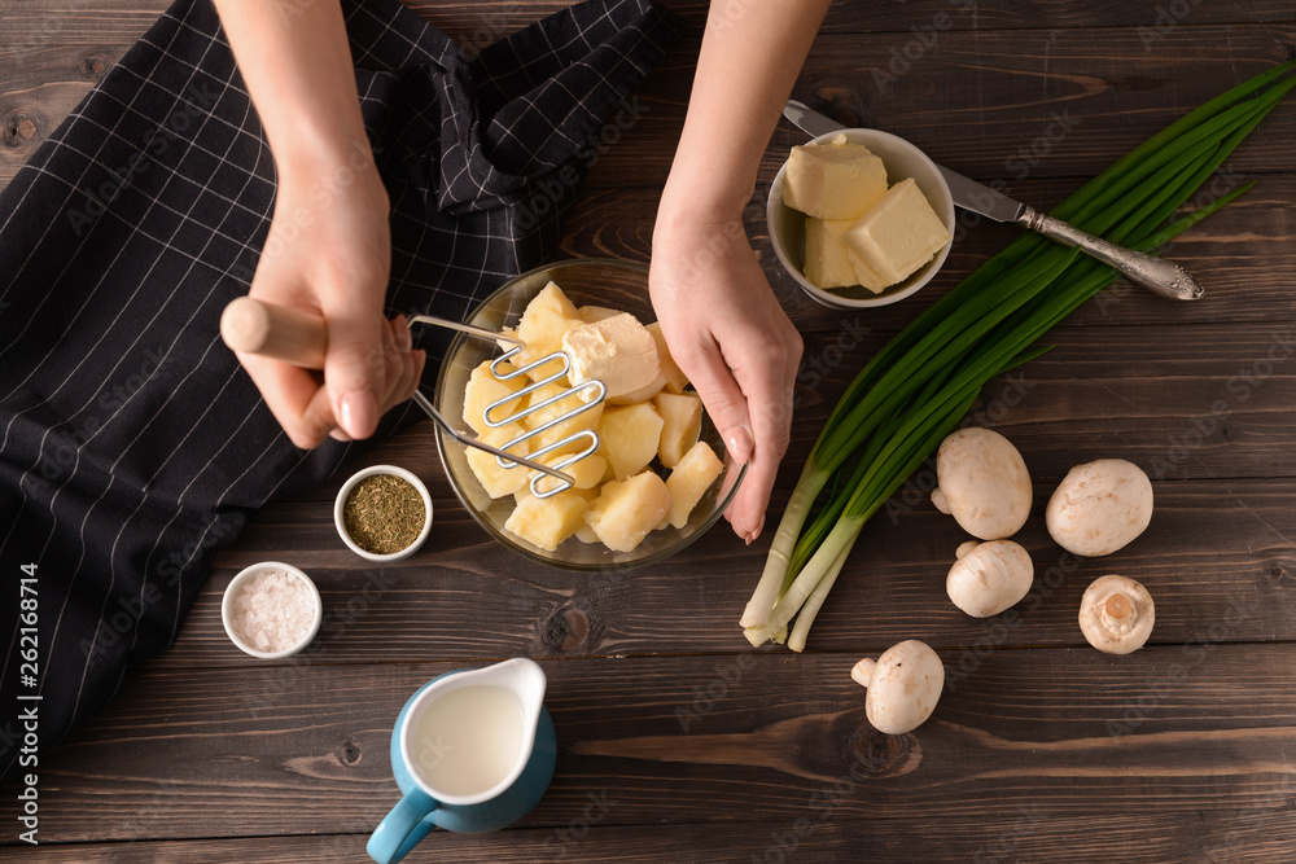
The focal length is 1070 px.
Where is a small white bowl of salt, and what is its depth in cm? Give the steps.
Position in the image: (271, 610)
Edges: (220, 610), (323, 609)
Span in the image = √((323 - 220)² + (610 - 609)²) = 103 px
Physical span ≈ 5.2 cm
Distance = focal length · physical span / span in the image = 1070 · 5.2 / 103 = 54.0 cm
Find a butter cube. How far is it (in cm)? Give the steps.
Position in the image: (897, 233)
Edges: (857, 273), (927, 202)
Span in the image = √((927 - 857)² + (273 - 202)²) = 100 px
Physical span ≈ 4.9 cm
Distance = focal length · physical span / span in the image = 1070 · 4.9 / 100 = 52.4 cm
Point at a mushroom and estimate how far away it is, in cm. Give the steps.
Position in the image: (983, 483)
Edges: (958, 430), (1008, 536)
Span in the image = √((1008 - 958)² + (536 - 430)²) = 117 px
Physical span ≈ 5.9 cm
Distance = focal length · physical span / span in the image = 1070 · 5.9 / 117 = 54.0 cm
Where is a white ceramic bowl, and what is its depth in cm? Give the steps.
Position in the image: (896, 172)
Edges: (789, 273), (935, 166)
Span in the image = √((935 - 789)² + (273 - 166)²) = 181 px
Physical span ≈ 9.2 cm
Distance = focal length · physical span / span in the image = 1070 · 9.2 / 181 = 54.4 cm
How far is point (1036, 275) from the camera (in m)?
0.543
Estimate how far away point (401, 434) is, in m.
0.561
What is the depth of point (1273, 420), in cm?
57.7
